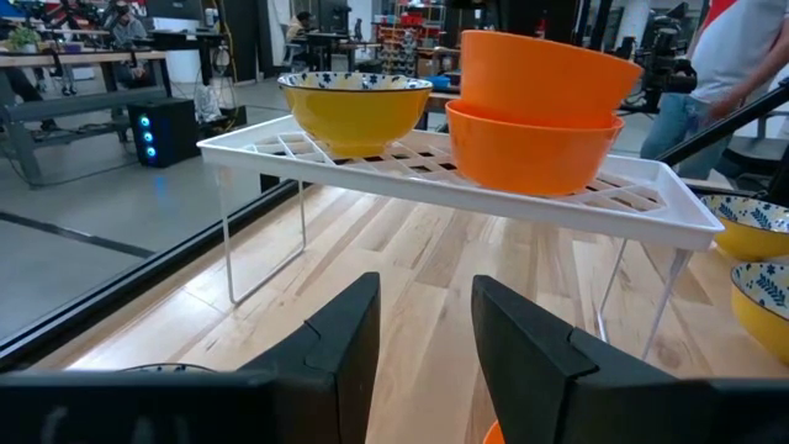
Please give the horizontal and the vertical move that line up the jaws with the plain orange bowl at <524, 159>. I need it in centimeters. Answer: 6.6 right, 1.1 up
Is the gripper more to the left than the patterned bowl at <760, 279> is? Reply YES or NO. Answer: YES
If the gripper were to line up with the white rack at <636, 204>, would it shift left or right? Answer: right
Tell me whether the jaws would still fall short of the white rack once pushed 7 centimetres along their axis. Reply YES or NO. Answer: YES
For this image, determine the depth of the plain orange bowl at <524, 159>. I need it in centimeters. Answer: 24.0
